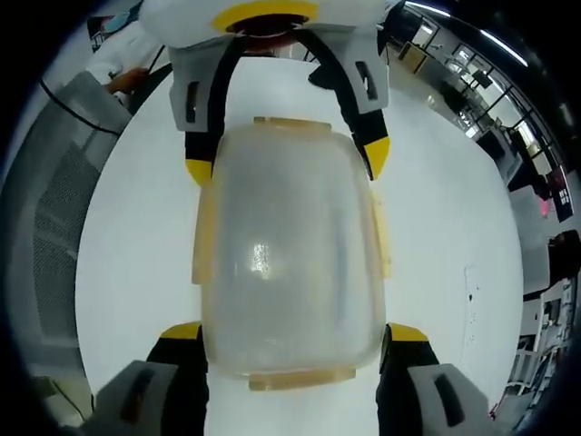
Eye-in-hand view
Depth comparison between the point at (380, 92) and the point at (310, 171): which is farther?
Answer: The point at (310, 171) is further.
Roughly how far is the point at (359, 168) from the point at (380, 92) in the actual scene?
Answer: Just about 8.7 cm.
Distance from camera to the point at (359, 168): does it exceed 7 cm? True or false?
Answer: True
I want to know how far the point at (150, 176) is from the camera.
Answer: I'd say 17.6 cm.
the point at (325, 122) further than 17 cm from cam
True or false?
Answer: True
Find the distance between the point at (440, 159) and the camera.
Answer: That's 27.8 cm.
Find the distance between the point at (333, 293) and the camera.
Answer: That's 13.5 cm.
